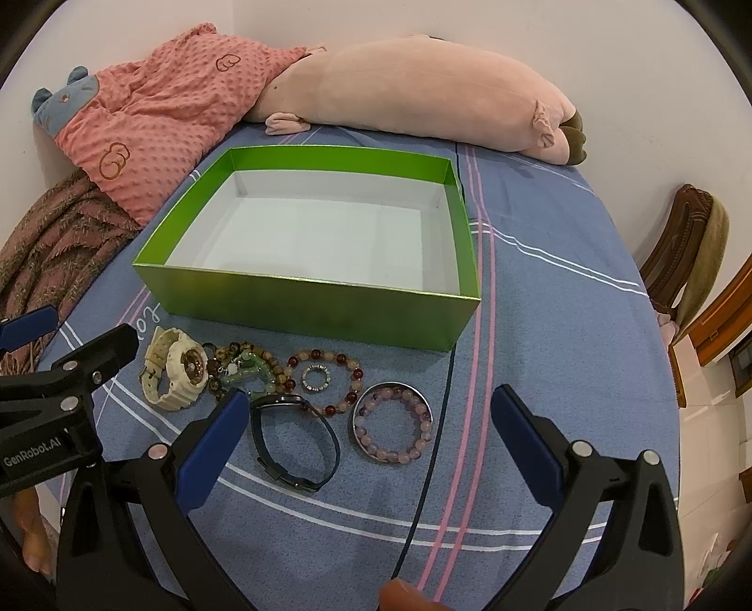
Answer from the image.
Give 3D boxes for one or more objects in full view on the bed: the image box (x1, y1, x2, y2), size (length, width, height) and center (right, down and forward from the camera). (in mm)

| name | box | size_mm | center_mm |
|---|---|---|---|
| black wristwatch | [251, 395, 341, 492] | [73, 57, 26] | [-55, 90, 172] |
| green box | [133, 145, 480, 350] | [284, 212, 72] | [-63, -79, 261] |

